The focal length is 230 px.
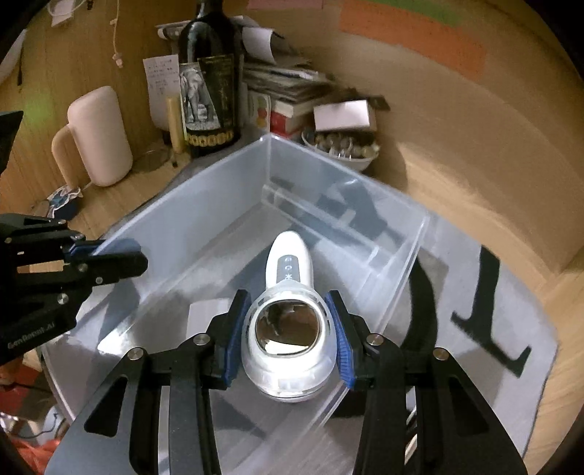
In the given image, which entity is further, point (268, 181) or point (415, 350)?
point (268, 181)

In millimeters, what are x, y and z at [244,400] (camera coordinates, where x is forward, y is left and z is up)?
(131, 30, -112)

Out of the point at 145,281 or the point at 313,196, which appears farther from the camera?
the point at 313,196

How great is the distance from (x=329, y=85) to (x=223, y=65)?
0.472 feet

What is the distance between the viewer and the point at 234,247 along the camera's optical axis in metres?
0.209

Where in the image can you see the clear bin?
(346, 219)

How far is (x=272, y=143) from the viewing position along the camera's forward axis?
200 millimetres

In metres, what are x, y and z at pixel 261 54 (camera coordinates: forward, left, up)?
(0.205, 0.030, 0.231)

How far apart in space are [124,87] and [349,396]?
49.3cm

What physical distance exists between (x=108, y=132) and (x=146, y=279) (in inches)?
9.22

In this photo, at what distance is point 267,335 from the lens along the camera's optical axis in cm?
8.7

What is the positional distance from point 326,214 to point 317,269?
0.056 m

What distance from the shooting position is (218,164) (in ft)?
0.549

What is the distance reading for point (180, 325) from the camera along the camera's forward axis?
0.521 feet

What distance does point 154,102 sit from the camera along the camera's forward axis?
11.40 inches

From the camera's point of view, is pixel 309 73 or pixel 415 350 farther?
pixel 309 73

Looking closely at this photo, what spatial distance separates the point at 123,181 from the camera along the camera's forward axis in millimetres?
282

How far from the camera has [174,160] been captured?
0.309 m
